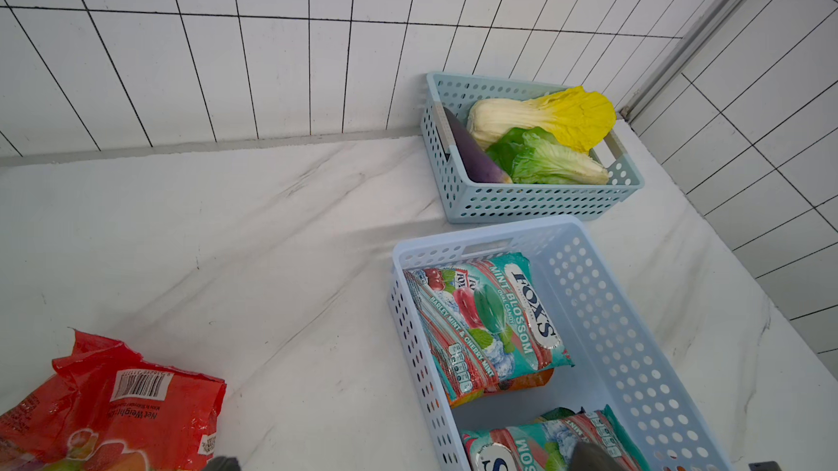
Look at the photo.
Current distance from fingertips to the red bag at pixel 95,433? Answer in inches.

10.6 in.

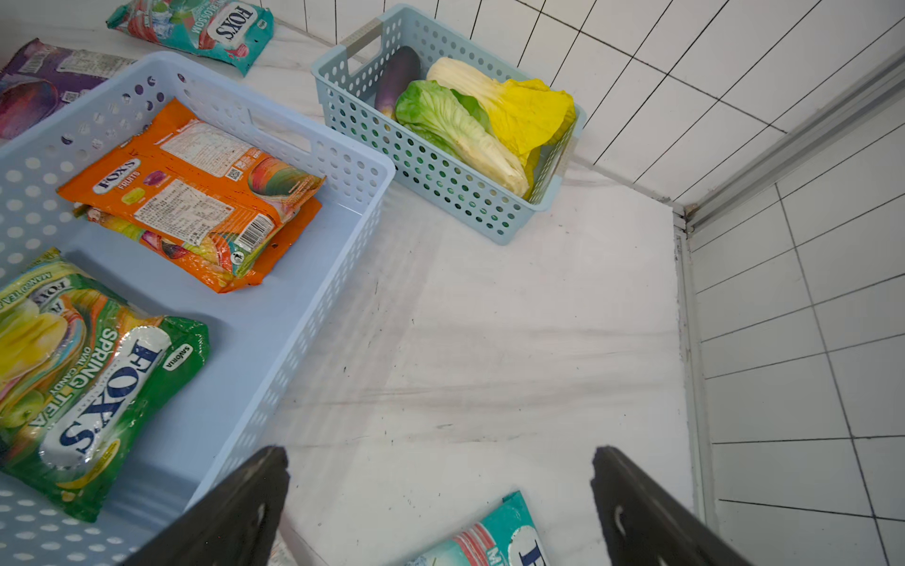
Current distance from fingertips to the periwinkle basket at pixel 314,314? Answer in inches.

7.1 in.

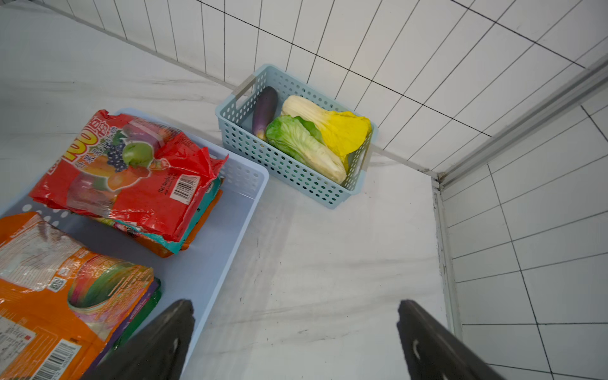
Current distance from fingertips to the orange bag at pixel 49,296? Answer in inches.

10.7 in.

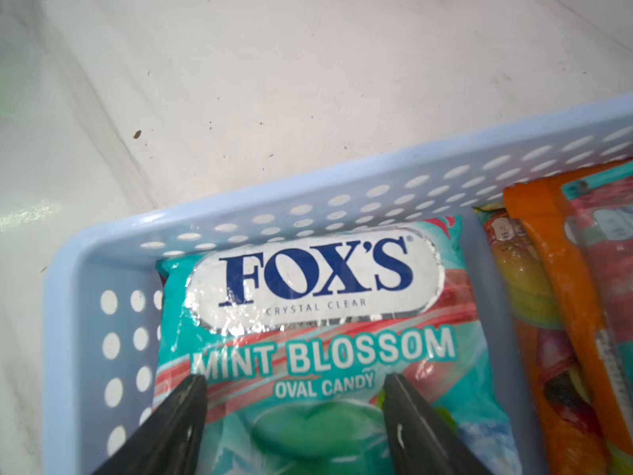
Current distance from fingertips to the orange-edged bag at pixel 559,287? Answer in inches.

4.7 in.

